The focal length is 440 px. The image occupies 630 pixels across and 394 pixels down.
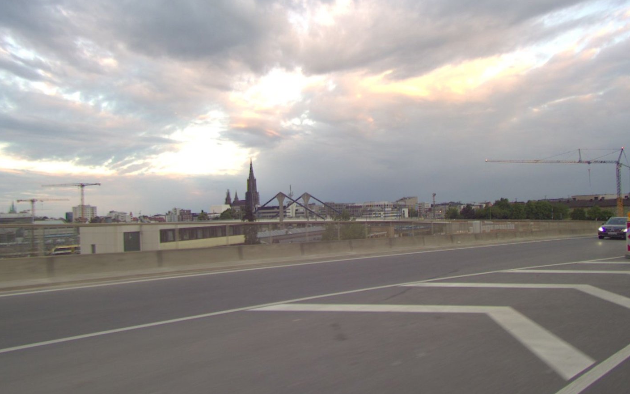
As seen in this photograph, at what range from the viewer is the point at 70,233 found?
1198 cm

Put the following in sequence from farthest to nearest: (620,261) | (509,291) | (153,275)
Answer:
1. (620,261)
2. (153,275)
3. (509,291)

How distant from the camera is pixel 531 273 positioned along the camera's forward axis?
1137cm

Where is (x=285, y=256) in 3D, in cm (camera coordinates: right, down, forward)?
(-92, 181, 1385)

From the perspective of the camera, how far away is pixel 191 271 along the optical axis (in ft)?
36.3

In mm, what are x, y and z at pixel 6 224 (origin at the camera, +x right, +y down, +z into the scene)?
(-7850, 663, 11033)

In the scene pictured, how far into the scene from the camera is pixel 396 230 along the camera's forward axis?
23.1 metres

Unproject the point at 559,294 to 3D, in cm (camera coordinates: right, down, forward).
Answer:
(461, 177, 849)

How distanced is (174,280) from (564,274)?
9590 mm

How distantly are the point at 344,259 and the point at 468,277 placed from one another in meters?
4.77

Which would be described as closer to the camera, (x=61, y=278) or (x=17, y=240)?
(x=61, y=278)

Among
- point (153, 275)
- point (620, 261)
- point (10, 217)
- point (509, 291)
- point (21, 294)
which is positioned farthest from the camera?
point (620, 261)

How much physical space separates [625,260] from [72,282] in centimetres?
1612

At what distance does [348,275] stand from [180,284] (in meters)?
3.96

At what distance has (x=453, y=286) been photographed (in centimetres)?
918

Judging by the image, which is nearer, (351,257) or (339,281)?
(339,281)

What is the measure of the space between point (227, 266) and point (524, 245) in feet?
52.0

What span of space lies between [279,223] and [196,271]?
6.61 meters

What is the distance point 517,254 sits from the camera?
16.7m

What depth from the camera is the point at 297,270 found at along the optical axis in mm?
11541

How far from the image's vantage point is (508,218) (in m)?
32.5

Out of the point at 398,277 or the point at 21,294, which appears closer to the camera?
the point at 21,294

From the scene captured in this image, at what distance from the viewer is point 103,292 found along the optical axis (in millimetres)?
8279
